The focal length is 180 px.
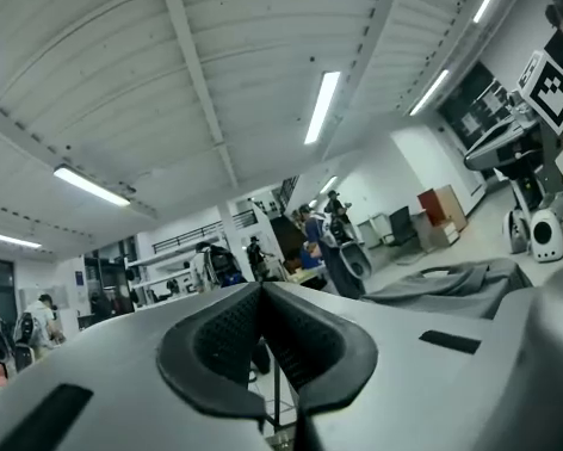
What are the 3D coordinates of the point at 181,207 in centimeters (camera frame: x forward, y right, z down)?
(348.9, -212.5, -35.0)

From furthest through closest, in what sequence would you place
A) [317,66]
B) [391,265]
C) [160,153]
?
[391,265], [160,153], [317,66]

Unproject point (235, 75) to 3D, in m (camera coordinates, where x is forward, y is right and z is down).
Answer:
(1.425, -0.441, -1.537)

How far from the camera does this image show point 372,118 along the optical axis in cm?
335.4

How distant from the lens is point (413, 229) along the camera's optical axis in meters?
3.144

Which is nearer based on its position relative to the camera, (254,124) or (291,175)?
(254,124)

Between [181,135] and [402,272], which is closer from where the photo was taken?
[181,135]

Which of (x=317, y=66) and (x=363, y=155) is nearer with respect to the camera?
(x=317, y=66)

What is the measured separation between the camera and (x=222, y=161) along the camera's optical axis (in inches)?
110.22

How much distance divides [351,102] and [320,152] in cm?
154.9

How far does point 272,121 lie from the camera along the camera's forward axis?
7.703 feet

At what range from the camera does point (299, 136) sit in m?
3.036

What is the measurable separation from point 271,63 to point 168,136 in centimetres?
150.4

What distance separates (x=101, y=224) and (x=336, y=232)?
437.0 cm

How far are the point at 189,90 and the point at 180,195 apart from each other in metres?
2.295

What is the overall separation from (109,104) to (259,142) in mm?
2163

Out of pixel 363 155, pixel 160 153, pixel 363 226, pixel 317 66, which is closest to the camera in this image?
pixel 317 66

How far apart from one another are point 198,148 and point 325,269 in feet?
8.312

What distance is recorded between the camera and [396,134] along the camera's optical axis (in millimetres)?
3294

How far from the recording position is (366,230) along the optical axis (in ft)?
16.201

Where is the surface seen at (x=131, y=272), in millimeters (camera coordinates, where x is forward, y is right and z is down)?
(2693, -2715, 990)

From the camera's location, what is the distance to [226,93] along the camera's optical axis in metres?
1.589

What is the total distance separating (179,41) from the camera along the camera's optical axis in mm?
751
